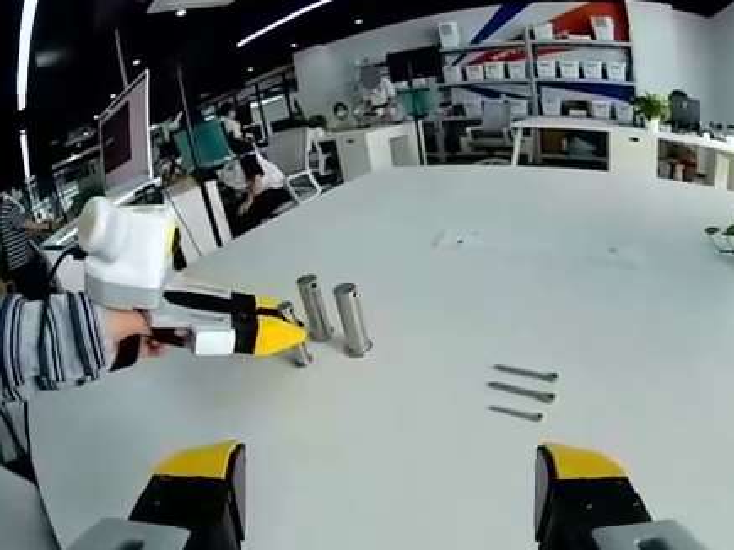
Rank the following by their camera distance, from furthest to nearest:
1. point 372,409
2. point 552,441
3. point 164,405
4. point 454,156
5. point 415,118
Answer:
point 454,156, point 415,118, point 164,405, point 372,409, point 552,441

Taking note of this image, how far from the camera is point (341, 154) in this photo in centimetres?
370.7

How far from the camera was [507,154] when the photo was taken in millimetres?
4281

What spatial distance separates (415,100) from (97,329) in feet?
14.677

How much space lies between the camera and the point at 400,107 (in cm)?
433.0

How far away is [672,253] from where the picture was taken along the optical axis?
0.365 m

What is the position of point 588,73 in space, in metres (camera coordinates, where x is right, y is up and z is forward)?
(2.996, 2.810, 3.627)

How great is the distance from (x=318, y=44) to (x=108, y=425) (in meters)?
6.933

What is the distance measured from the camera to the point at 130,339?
0.742 feet

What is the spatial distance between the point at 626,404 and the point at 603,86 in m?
5.274

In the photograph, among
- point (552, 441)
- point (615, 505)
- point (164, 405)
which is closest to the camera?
point (615, 505)

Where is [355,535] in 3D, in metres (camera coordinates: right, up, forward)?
(-0.007, -0.147, 0.163)

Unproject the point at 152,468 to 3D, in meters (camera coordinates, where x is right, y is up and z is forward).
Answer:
(-0.172, -0.152, 0.217)

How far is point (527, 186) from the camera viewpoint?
73.8 cm

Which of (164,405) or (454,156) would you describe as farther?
(454,156)

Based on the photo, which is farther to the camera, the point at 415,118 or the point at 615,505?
the point at 415,118

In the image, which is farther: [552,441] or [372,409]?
[372,409]

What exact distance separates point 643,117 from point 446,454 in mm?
3368

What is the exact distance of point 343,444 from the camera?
227mm

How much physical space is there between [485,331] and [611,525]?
9.85 inches

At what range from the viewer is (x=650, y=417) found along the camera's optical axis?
179mm

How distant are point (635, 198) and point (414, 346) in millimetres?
640

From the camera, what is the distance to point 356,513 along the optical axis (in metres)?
0.176
